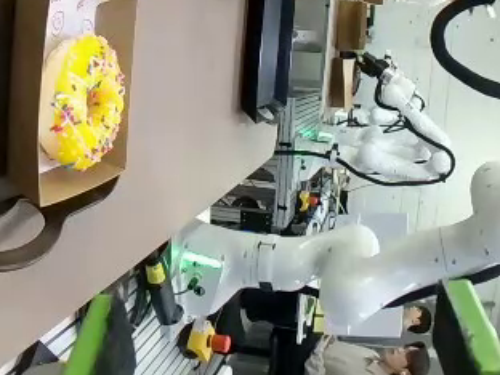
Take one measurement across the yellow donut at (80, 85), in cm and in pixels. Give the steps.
Physical span ≈ 9.3 cm
Edge pixels: (76, 169), (87, 36)
Span in pixels = √((87 − 76)² + (169 − 36)²) = 133 px
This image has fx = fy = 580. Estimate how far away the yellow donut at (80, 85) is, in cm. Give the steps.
Distance from the camera = focal length × physical span ÷ span in pixels = 580 × 9.3 ÷ 133 = 40.6 cm
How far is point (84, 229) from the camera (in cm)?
46.5
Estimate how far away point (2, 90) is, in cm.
33.9
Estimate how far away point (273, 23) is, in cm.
107.0
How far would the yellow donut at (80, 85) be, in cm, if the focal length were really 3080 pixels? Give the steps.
Distance from the camera = focal length × physical span ÷ span in pixels = 3080 × 9.3 ÷ 133 = 215.4 cm
